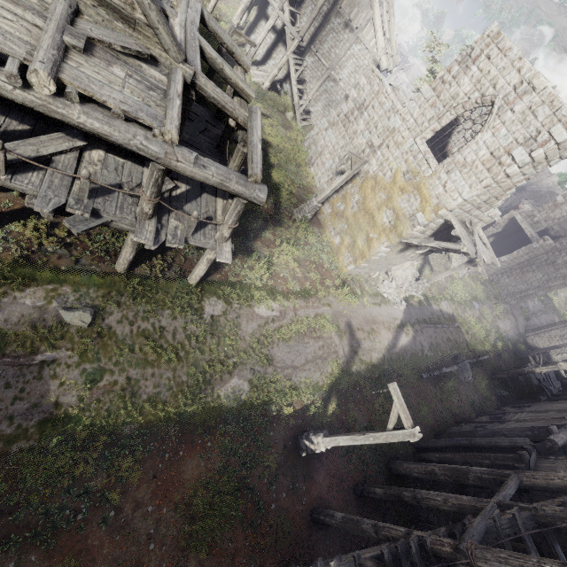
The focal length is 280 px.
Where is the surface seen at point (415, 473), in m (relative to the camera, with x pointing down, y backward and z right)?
(7.90, -11.79, 5.47)

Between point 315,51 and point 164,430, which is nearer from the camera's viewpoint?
point 164,430

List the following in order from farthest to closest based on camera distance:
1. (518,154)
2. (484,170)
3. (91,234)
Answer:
(484,170) > (518,154) > (91,234)

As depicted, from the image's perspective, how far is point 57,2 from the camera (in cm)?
555

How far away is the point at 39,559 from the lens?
6027 millimetres

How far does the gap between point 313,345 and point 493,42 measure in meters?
15.0

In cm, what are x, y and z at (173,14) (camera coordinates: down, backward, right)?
(-774, -816, -317)

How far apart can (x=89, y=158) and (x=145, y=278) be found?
413 cm

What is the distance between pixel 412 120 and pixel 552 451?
50.9 feet

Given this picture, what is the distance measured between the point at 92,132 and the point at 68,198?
6.52ft

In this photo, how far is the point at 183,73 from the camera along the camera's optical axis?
7238 mm

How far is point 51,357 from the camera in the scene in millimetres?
7539

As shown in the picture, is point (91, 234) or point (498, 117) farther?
point (498, 117)

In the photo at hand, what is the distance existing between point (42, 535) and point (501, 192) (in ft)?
64.0

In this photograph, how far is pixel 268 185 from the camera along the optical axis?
704 inches

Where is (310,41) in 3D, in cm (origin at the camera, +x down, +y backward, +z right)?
(-1924, -2252, 215)

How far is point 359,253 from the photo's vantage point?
16.5 meters

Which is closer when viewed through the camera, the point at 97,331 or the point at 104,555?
the point at 104,555

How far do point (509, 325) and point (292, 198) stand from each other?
85.6 feet

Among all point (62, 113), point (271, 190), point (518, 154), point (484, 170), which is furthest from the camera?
point (271, 190)

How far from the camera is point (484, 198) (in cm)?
1323

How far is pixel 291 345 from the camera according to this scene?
12.5m

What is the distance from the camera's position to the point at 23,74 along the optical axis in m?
5.05
